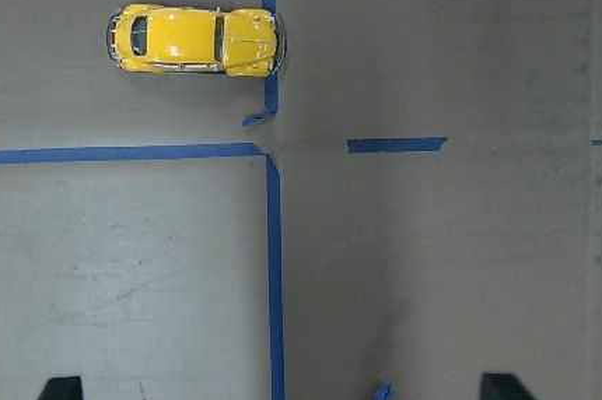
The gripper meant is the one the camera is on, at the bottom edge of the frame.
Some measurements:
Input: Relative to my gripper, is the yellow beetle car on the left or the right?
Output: Left.
